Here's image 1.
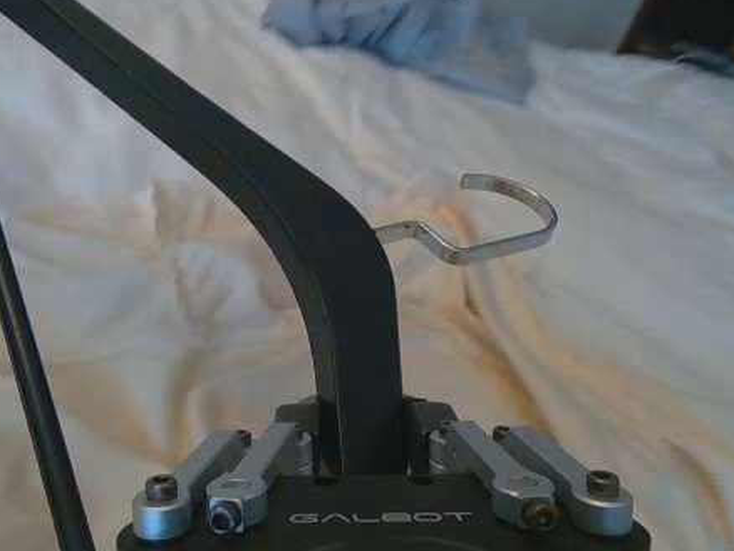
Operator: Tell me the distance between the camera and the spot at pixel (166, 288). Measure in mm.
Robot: 339 mm
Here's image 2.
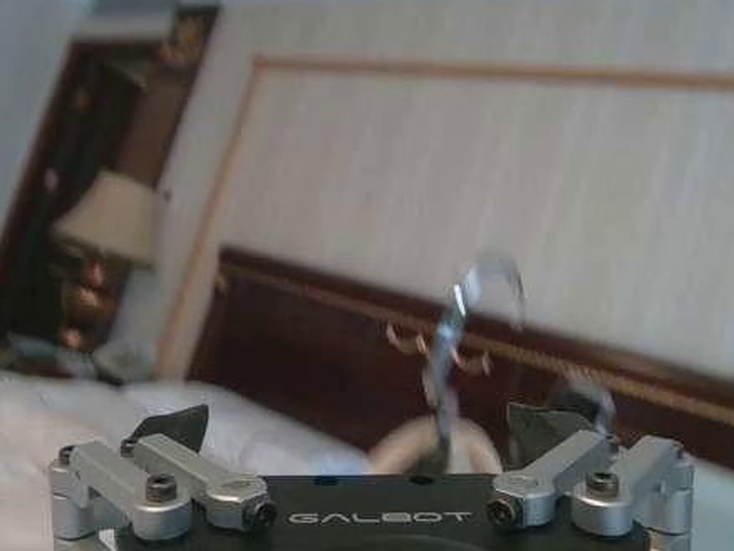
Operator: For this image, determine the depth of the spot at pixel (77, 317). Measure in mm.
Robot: 2522 mm
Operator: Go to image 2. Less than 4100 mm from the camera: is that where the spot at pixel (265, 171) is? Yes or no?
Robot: yes
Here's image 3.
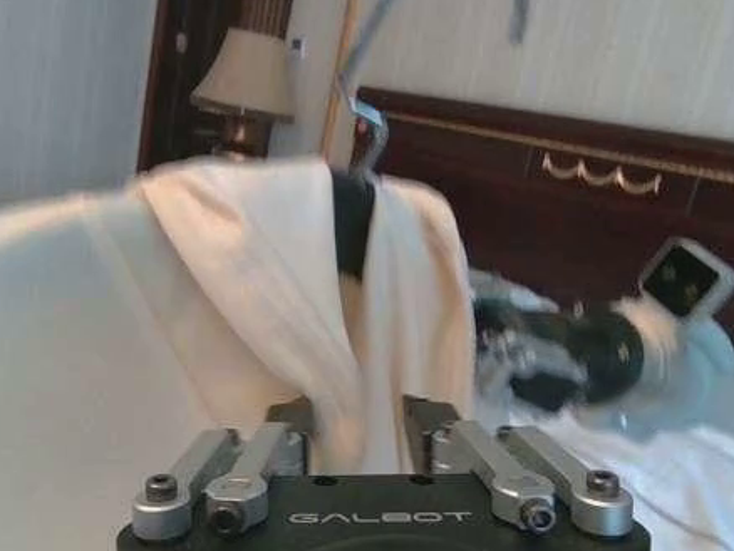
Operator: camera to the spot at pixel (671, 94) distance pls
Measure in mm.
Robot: 1776 mm
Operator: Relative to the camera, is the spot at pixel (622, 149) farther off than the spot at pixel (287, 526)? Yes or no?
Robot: yes
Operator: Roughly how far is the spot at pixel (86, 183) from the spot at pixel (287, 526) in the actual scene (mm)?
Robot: 3728 mm
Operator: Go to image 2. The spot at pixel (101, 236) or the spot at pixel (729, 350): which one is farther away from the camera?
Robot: the spot at pixel (101, 236)
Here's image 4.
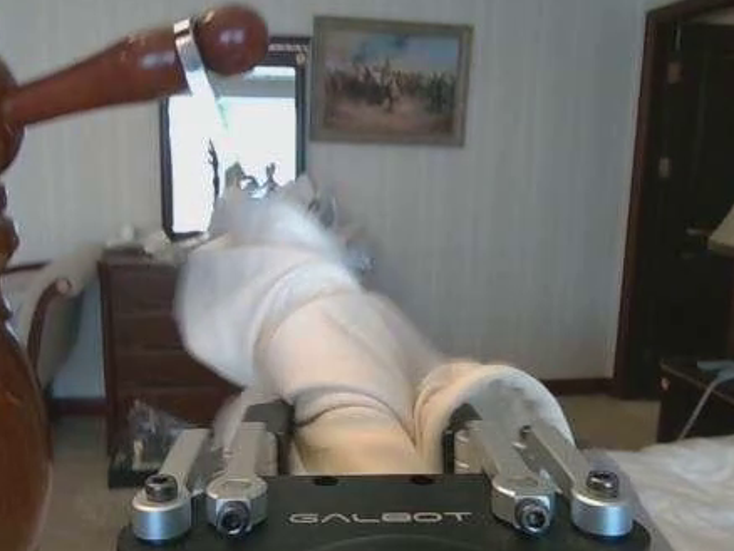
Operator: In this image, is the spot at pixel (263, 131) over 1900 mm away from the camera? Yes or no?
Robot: yes
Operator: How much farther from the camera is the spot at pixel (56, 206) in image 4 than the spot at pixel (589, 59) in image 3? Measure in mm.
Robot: 1030 mm
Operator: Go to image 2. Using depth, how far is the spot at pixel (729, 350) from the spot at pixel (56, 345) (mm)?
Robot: 2252 mm
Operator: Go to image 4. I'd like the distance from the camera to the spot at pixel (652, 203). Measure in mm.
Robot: 3465 mm
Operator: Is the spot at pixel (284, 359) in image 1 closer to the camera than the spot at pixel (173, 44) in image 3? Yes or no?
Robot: yes
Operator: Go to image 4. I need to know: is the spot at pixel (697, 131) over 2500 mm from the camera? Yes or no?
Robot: yes
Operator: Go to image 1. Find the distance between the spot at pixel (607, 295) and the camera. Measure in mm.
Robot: 546 mm
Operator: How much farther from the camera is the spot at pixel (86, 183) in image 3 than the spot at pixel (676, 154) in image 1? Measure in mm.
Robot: 2525 mm
